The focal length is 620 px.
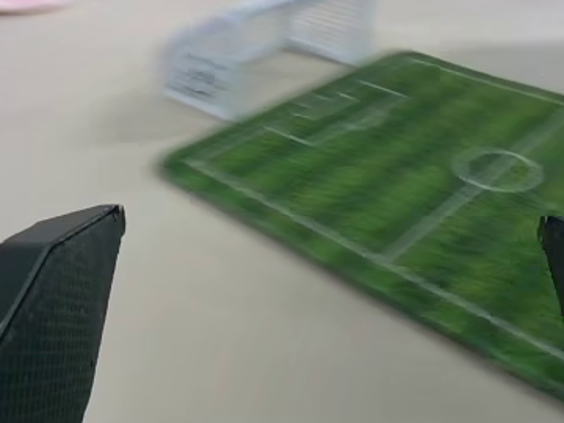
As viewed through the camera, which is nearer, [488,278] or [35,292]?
[35,292]

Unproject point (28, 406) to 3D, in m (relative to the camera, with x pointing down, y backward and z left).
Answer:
(0.021, -0.067, 0.027)

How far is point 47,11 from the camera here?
19.70 inches

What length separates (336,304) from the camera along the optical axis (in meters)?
0.21

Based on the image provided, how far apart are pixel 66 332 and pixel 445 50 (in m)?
0.37

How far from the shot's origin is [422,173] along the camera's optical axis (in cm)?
27.0

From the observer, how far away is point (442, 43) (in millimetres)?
411

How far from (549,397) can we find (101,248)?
0.14 m

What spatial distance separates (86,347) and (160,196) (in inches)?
7.10

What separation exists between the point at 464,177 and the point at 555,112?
0.295 feet

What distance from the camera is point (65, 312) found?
0.08 meters

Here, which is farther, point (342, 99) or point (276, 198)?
point (342, 99)

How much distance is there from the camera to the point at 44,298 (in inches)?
2.80

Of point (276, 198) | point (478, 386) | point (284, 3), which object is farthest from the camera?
point (284, 3)

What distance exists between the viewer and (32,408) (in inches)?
2.65

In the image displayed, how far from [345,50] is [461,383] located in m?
0.26

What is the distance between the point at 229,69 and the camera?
0.31m

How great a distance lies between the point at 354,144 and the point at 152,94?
4.95 inches

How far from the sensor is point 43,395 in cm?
7.0

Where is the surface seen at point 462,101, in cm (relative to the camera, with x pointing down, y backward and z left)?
(-6.0, -33.1, -9.8)

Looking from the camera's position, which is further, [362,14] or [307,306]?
[362,14]

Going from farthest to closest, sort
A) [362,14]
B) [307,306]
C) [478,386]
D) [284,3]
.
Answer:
[362,14]
[284,3]
[307,306]
[478,386]

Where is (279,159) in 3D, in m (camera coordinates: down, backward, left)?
(-0.024, -0.281, 0.001)
